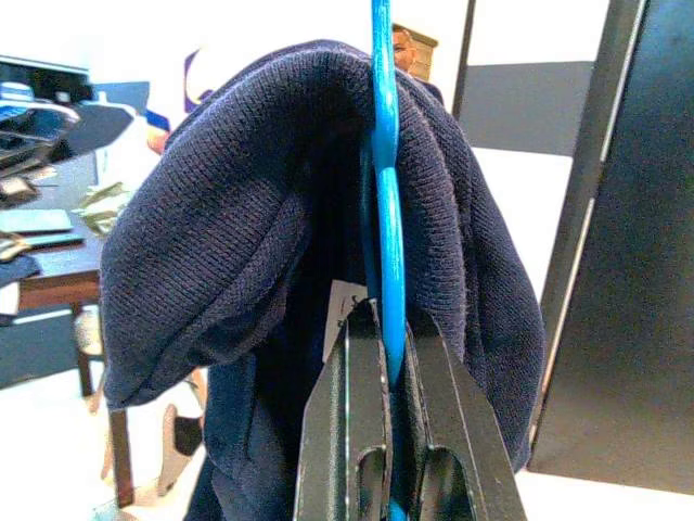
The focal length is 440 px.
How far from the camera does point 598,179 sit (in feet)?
3.127

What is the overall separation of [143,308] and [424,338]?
0.233 ft

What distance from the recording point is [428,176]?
90 millimetres

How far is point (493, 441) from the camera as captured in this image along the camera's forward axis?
0.218 ft

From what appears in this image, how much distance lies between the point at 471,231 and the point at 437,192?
37mm

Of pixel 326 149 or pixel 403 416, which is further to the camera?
pixel 326 149

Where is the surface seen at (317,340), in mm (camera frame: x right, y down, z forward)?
(-10, 28, 143)

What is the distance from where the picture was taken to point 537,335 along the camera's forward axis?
0.434ft

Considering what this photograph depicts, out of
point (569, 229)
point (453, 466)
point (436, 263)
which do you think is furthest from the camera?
point (569, 229)

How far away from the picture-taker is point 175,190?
10.1cm

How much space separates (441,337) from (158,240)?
0.229 ft

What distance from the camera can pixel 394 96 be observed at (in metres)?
0.081

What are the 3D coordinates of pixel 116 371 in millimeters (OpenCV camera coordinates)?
(-63, 31, 118)

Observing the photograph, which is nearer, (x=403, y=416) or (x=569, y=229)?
(x=403, y=416)

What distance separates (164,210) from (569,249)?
104.6cm

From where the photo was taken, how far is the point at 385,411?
69 mm

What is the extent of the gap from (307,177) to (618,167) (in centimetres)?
105.0

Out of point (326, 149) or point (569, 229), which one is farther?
point (569, 229)

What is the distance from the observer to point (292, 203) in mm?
111

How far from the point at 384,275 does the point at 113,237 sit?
0.229 feet

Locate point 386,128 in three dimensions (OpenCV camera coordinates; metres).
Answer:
(0.007, -0.024, 0.082)

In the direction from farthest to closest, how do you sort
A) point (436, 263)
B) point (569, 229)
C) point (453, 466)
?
point (569, 229), point (436, 263), point (453, 466)

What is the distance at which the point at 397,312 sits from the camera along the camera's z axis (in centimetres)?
8.1
